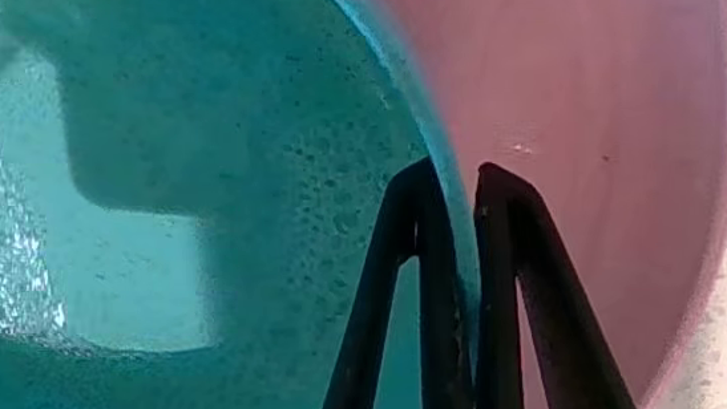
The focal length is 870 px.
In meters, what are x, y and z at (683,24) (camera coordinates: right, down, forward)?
(0.052, -0.029, 0.141)

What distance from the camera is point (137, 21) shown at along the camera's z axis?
0.152 m

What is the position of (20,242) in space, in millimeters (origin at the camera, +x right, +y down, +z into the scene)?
(-66, 7, 167)

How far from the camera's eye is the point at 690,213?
14.6cm

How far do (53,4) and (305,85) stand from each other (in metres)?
0.046

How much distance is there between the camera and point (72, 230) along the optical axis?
0.167 m

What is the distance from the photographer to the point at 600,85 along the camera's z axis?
15.2 cm

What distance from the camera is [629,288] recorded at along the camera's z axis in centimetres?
15.2

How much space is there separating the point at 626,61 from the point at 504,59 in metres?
0.022

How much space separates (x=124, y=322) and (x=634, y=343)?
0.323 feet

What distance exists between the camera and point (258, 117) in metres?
0.156

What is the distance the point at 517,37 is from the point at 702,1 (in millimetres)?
32

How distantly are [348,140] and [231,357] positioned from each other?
52 millimetres

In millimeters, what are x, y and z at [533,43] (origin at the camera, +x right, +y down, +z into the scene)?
(31, -29, 156)

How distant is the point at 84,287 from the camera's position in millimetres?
171

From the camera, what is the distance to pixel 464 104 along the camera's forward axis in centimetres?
16.3

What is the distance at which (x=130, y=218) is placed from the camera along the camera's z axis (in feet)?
0.544
